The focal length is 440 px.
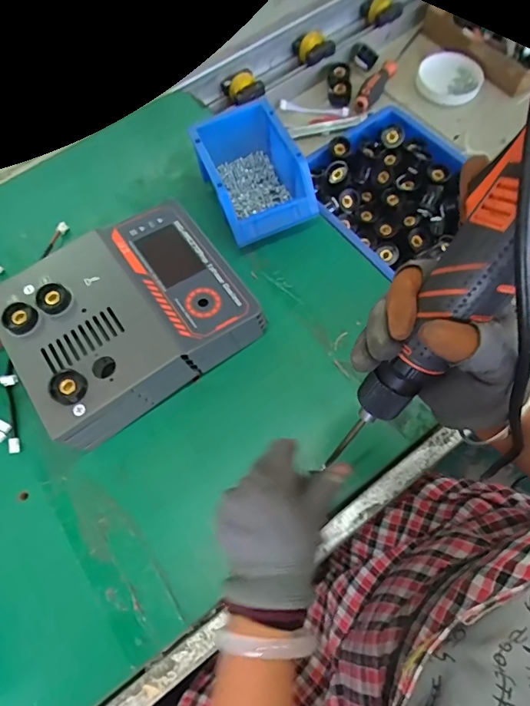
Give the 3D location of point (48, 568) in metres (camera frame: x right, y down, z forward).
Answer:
(-0.203, 0.202, 0.414)

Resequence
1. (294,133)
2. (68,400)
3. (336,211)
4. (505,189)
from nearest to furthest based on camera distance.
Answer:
(505,189) → (68,400) → (336,211) → (294,133)

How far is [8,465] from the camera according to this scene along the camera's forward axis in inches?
17.80

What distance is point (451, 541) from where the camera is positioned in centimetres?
42.7

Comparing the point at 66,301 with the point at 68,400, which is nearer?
the point at 68,400

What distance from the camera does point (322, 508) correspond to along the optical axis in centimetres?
31.0

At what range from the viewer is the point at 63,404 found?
0.39 metres

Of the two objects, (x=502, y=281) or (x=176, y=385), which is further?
(x=176, y=385)

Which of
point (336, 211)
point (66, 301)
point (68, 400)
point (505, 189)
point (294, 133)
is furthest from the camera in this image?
point (294, 133)

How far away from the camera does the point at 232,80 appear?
68.5 cm

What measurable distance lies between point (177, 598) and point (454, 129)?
2.414 feet

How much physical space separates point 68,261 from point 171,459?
23.0 centimetres

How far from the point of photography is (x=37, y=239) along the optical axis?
22.45 inches

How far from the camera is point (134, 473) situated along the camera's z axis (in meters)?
0.45

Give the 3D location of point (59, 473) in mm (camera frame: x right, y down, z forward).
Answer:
(-208, 122, 447)

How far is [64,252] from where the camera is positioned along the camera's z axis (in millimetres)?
460

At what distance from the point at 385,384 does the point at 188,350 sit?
0.682ft

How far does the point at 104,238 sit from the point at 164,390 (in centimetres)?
17.1

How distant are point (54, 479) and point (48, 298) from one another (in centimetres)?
18.1

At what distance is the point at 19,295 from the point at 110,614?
314 mm

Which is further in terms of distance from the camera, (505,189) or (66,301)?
(66,301)

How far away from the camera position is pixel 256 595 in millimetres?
293

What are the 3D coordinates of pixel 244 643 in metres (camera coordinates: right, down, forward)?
(-0.013, 0.189, 0.287)
